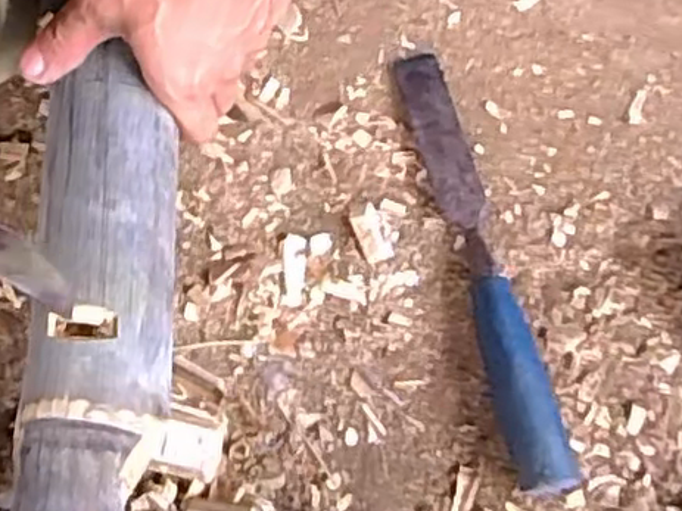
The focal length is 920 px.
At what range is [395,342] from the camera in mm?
466

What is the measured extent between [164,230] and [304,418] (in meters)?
0.120

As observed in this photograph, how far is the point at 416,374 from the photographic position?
0.463m

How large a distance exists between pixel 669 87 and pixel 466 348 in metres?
0.181

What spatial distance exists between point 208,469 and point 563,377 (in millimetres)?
176

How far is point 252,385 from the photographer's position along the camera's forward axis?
17.83 inches

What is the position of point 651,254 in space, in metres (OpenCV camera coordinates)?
(0.153, -0.001, 0.490)

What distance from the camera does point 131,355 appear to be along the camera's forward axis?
0.364 metres

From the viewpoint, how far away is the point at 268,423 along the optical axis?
1.469 feet

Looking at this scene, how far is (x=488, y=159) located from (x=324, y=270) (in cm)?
10.5

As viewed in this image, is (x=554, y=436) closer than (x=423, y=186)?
Yes

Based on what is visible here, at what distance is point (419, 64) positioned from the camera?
0.505 m

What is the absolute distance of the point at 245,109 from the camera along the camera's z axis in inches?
19.29

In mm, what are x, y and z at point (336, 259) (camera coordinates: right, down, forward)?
(-3, 2, 473)

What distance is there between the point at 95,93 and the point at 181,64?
45 mm

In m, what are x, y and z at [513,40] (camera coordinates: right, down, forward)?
(0.092, -0.117, 0.517)

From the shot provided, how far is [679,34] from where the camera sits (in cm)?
52.9

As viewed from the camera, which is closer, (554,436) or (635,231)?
(554,436)

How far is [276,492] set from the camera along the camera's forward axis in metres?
0.439

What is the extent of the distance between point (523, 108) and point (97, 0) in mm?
237
